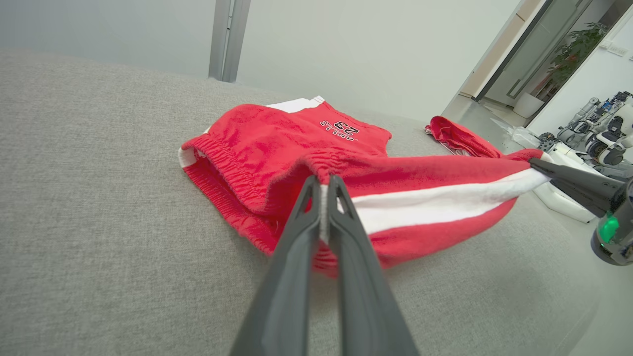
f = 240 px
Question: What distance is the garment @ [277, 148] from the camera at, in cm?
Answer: Its depth is about 24.2 cm.

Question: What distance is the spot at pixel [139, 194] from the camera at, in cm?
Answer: Its depth is about 17.4 cm.

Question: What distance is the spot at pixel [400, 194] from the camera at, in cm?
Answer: Its depth is about 14.7 cm.

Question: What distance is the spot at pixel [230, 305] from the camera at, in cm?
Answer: Its depth is about 14.6 cm.

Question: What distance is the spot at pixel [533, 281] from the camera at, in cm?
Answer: Its depth is about 28.2 cm.

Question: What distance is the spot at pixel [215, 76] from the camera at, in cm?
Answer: Its depth is about 66.2 cm.

